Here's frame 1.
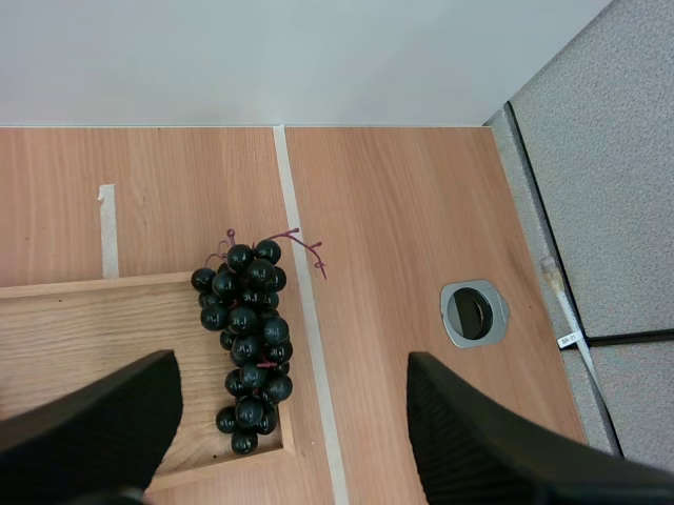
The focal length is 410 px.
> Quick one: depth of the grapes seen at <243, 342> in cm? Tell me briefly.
Maybe 29.7 centimetres.
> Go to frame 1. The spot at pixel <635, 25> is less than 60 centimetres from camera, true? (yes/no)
Yes.
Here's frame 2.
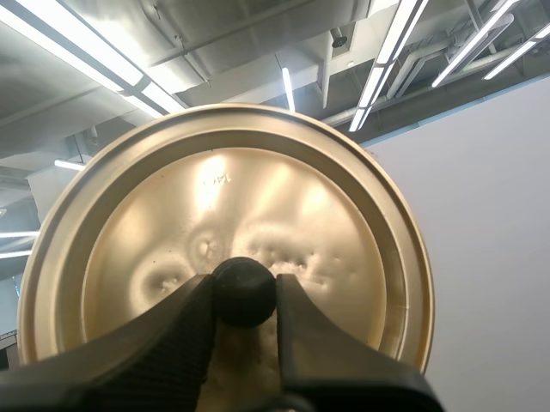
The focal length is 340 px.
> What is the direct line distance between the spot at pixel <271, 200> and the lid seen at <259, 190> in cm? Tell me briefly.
I get 0.7 centimetres.
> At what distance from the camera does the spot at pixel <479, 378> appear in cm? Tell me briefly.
51.1 centimetres, roughly.
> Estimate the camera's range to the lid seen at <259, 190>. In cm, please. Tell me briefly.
15.2 centimetres or so.
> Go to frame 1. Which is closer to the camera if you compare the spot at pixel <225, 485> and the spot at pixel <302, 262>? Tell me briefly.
The spot at pixel <225, 485>, I think.
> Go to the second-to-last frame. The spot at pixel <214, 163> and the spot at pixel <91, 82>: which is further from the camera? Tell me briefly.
That's the spot at pixel <214, 163>.
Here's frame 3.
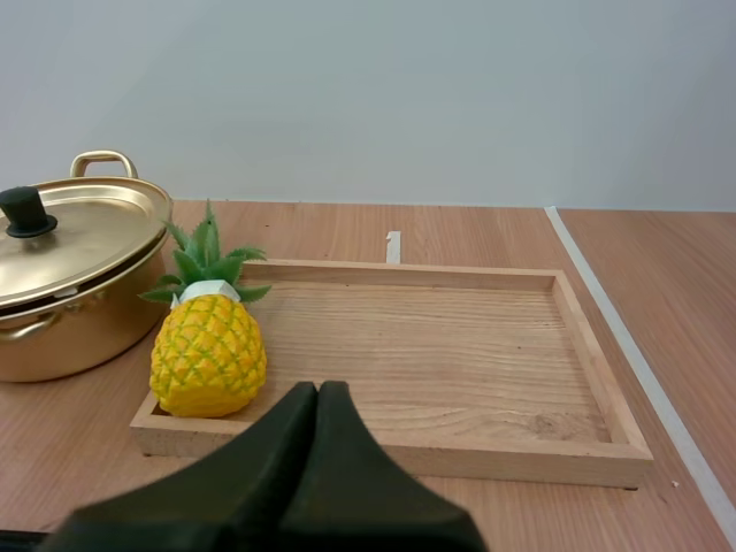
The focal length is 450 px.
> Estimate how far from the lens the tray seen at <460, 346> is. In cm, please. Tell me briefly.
That's 29.4 centimetres.
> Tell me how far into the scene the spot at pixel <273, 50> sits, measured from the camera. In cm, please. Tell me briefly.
I'd say 40.0 centimetres.
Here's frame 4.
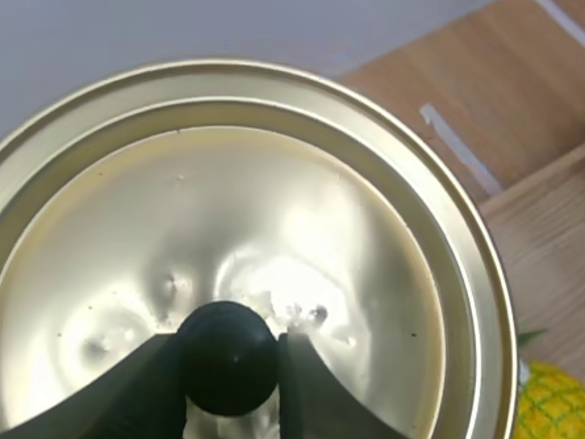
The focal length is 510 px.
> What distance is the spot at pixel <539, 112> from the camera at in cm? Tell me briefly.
Somewhere near 40.1 centimetres.
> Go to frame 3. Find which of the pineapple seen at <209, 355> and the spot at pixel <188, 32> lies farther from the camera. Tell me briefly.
I think the spot at pixel <188, 32>.
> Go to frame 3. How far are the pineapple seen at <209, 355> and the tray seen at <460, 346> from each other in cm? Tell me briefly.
About 15.8 centimetres, straight-line.
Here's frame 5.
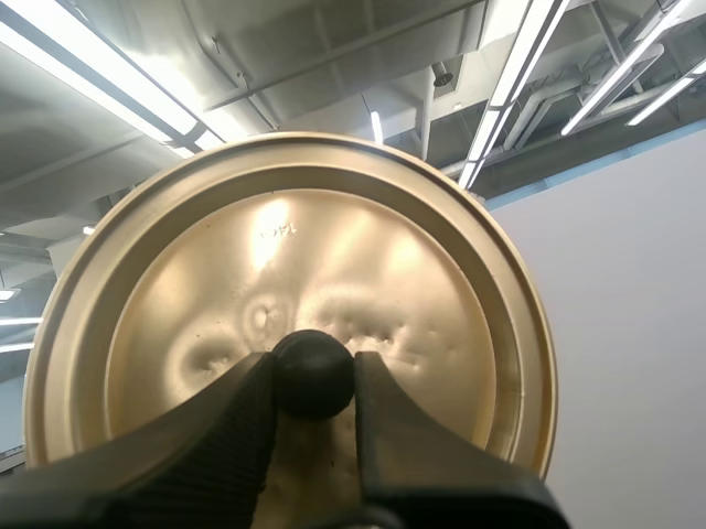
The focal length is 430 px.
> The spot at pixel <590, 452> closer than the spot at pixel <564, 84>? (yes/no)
Yes.
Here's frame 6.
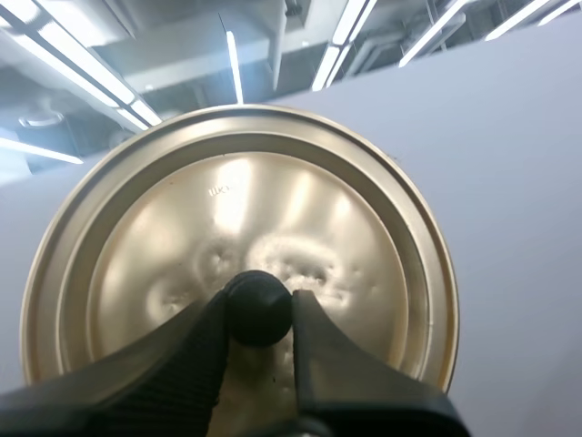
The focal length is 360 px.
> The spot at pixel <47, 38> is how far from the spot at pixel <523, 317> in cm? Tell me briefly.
It comes to 234.0 centimetres.
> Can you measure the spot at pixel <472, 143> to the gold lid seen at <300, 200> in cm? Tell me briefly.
I'd say 38.0 centimetres.
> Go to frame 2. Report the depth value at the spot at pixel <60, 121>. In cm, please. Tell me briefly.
The spot at pixel <60, 121> sits about 248.0 centimetres away.
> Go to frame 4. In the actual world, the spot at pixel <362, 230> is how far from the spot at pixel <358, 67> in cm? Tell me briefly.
About 28.0 centimetres apart.
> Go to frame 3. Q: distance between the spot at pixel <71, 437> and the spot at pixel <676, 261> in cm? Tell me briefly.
About 47.1 centimetres.
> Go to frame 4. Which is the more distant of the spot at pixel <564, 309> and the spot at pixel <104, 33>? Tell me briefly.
That would be the spot at pixel <564, 309>.
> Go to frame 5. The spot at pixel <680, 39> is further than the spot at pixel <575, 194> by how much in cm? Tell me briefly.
384.6 centimetres, approximately.
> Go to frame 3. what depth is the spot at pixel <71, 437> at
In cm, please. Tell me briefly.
About 25.1 centimetres.
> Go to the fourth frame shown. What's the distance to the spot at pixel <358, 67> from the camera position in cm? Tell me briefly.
41.1 centimetres.
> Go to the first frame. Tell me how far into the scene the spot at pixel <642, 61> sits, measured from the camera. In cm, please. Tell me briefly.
Close to 33.3 centimetres.
